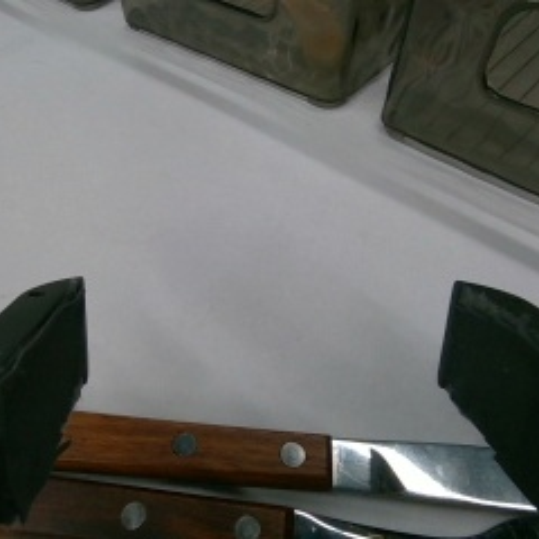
need width of the wooden handle located at column 122, row 445
(Unit: centimetres) Leave out the unit. Answer: 1.3
What depth would a depth sensor at the camera report for the wooden handle located at column 122, row 445 in centimetres? Leave out the unit. Answer: 12.2
The wooden handle located at column 122, row 445 — real length in centimetres? Leave out the unit. Answer: 6.5
